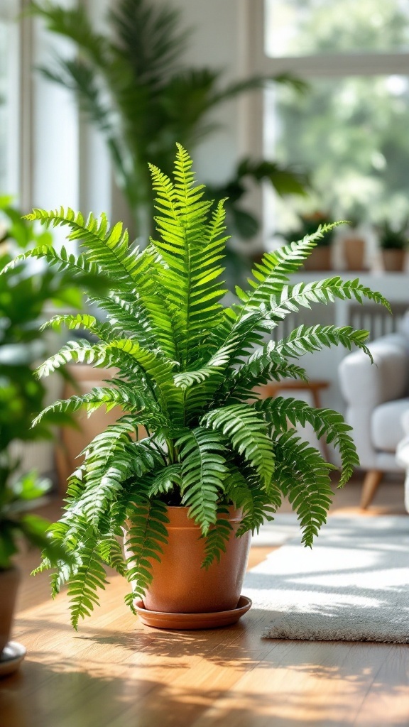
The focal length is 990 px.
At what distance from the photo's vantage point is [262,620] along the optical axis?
2506 mm

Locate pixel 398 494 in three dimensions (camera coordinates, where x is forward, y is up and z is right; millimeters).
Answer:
(4555, -605, 897)

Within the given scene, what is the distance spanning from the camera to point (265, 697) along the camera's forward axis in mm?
1967

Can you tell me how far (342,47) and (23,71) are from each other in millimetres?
1850

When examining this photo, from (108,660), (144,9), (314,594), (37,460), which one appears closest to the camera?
(108,660)

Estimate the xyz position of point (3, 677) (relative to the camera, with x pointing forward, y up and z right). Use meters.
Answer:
(2.10, -0.67, -0.43)

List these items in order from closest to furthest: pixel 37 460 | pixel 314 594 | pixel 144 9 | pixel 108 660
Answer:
pixel 108 660 < pixel 314 594 < pixel 37 460 < pixel 144 9

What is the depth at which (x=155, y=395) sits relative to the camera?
8.14 feet

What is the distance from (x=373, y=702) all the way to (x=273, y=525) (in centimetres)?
190

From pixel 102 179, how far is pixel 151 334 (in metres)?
2.86

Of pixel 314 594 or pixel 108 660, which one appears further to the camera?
pixel 314 594

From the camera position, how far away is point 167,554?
2383 millimetres

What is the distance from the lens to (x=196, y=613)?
243cm

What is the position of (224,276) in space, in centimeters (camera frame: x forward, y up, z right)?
(521, 46, 11)

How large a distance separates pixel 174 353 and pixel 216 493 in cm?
38

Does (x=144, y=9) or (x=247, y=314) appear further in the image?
(x=144, y=9)

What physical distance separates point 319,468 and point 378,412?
5.54ft

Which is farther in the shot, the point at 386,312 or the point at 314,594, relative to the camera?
the point at 386,312

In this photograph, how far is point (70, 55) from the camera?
5.00 m

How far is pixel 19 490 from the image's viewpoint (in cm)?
190

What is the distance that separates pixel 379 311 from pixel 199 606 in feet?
10.1

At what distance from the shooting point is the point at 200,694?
1.98 metres

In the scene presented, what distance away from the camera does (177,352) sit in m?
2.51
